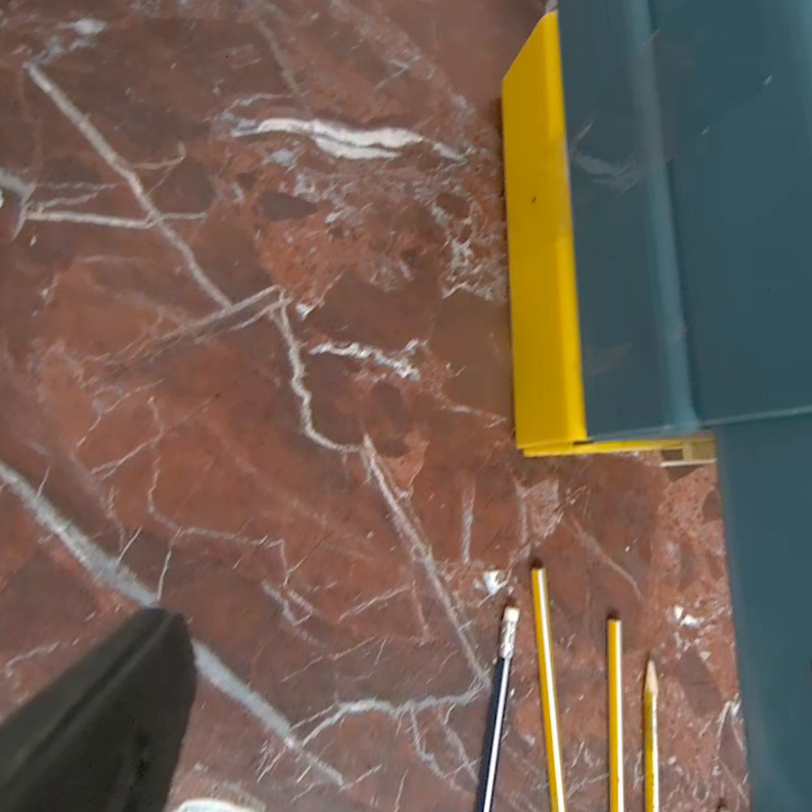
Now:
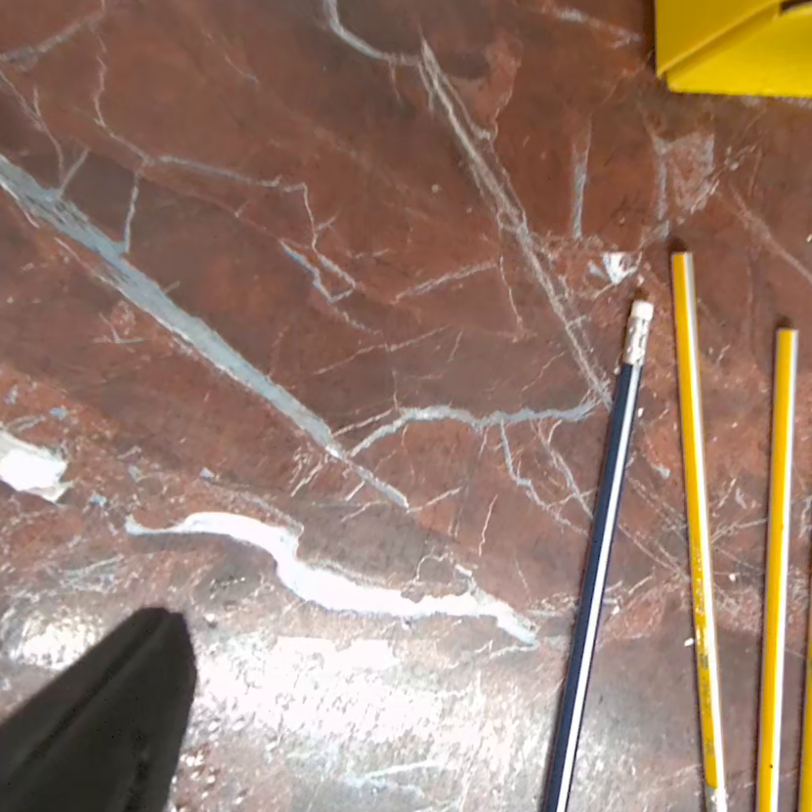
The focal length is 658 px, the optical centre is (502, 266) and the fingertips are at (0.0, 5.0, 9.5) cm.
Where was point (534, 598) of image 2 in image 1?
out of view
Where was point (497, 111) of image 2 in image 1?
[412, 478]
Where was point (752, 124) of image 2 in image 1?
[583, 471]
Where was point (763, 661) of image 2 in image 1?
out of view
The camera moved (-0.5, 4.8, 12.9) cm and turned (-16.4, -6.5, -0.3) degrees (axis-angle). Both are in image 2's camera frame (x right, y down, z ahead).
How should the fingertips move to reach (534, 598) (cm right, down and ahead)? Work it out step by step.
In image 1: out of view, so can't triangulate
Depth: about 21.3 cm
Right of the camera: about 1.0 cm
Down from the camera: about 10.1 cm
Offset = (right, down, depth) - fingertips = (1.0, 10.1, 21.3) - (0.0, 5.0, 9.5) = (1.0, 5.1, 11.8) cm
Between the fingers? no
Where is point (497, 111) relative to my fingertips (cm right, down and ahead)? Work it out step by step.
In image 1: (412, 478)
Lens distortion: small, but non-square pixels can throw off triangulation
Depth: about 21.2 cm
Right of the camera: about -0.2 cm
Down from the camera: about -4.7 cm
Offset = (right, down, depth) - fingertips = (-0.2, -4.7, 21.2) - (0.0, 5.0, 9.5) = (-0.2, -9.7, 11.7) cm
Between the fingers? no
